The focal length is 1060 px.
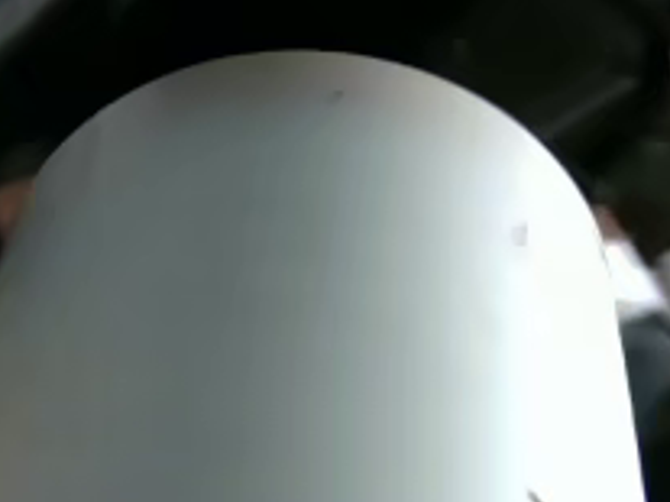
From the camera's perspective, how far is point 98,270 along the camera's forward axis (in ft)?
0.290

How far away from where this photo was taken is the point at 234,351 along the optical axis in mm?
79

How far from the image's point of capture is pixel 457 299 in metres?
0.088

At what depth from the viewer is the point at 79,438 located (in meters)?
0.077

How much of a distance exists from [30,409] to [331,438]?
0.024 meters

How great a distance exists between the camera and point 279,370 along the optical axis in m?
0.079

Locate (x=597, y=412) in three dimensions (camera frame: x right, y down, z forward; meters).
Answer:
(0.023, 0.014, 0.094)

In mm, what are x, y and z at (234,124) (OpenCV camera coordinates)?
(-10, -12, 100)

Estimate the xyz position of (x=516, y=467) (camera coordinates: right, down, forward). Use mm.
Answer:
(14, 17, 81)

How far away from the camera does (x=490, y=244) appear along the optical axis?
0.096m

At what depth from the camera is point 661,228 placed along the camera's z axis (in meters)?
0.269

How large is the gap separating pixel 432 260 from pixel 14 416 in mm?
37

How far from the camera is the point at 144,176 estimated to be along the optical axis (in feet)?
0.318

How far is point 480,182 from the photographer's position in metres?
0.101

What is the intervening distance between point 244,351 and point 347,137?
27 millimetres

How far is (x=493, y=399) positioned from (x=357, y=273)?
0.58 inches

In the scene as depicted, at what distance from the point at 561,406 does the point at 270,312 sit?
2.6 centimetres
